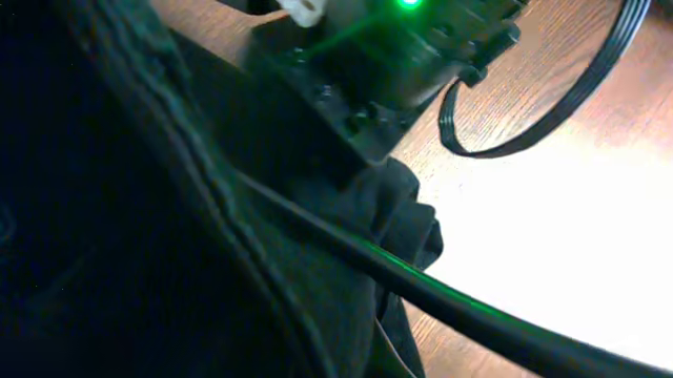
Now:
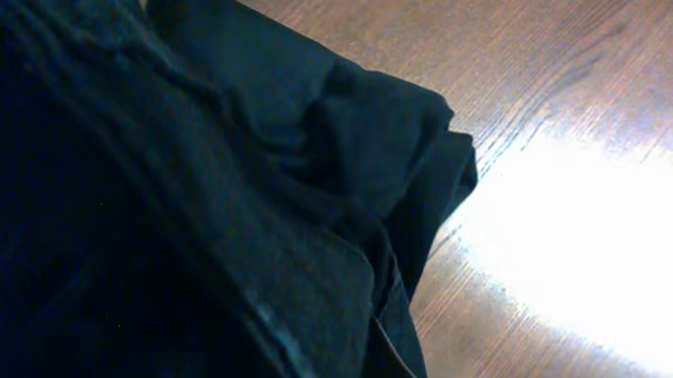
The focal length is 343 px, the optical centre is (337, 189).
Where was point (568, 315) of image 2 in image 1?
[554, 315]
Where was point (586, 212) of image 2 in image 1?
[567, 219]
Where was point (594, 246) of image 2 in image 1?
[575, 250]
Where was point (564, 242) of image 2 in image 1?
[549, 246]
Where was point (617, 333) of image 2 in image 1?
[597, 330]
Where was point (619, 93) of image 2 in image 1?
[593, 111]
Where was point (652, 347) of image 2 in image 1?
[626, 342]
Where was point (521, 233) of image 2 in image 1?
[510, 239]
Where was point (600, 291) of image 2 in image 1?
[582, 292]
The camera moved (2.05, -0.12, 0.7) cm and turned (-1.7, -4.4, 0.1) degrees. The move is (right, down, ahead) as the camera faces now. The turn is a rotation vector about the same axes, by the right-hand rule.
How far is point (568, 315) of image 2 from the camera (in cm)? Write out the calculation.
Same point in image 1: (554, 315)
Lens distortion: small
Without the rotation = (554, 315) rotated by (1.7, 4.4, -0.1) degrees = (590, 310)
Disparity in x = 590 - 568 = 22 px
Pixels from centre = 590 - 337 = 253 px
Depth = (focal length · move right - pixels from centre · move ahead) / disparity = (343 · 2.05 - 253 · 0.7) / 22 = (703.15 - 177.1) / 22 = 526.05 / 22 = 23.9 cm
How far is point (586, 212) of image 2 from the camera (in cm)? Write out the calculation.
Same point in image 1: (567, 219)
Lens distortion: small
Without the rotation = (567, 219) rotated by (1.7, 4.4, -0.1) degrees = (607, 210)
Disparity in x = 607 - 586 = 21 px
Pixels from centre = 607 - 337 = 270 px
Depth = (focal length · move right - pixels from centre · move ahead) / disparity = (343 · 2.05 - 270 · 0.7) / 21 = (703.15 - 189) / 21 = 514.15 / 21 = 24.5 cm
